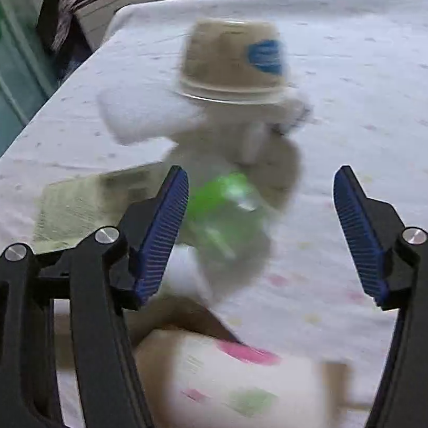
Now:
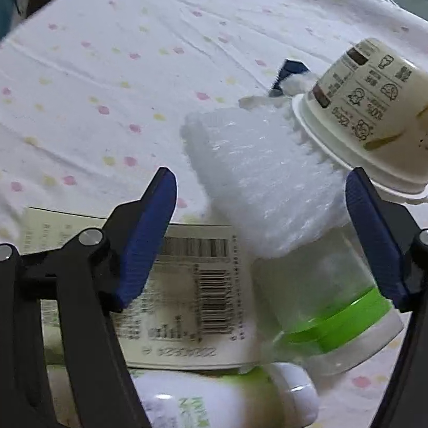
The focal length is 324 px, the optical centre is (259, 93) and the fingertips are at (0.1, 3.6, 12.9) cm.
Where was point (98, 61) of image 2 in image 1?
[94, 108]
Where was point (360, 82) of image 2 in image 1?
[192, 46]
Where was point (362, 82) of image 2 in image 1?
[193, 45]
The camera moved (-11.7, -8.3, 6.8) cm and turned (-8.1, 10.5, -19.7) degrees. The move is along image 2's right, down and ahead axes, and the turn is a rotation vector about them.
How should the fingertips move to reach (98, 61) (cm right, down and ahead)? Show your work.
Match in image 1: (94, 108)
Lens distortion: too large to triangulate
Depth by eye ≈ 24.6 cm
Right of the camera ≈ -13.5 cm
Down from the camera ≈ -2.7 cm
Offset = (right, down, depth) − fingertips = (-13.5, -2.7, 24.6) − (0.1, 3.6, 12.9) = (-13.6, -6.3, 11.7) cm
Is that point where the fingertips would close? no
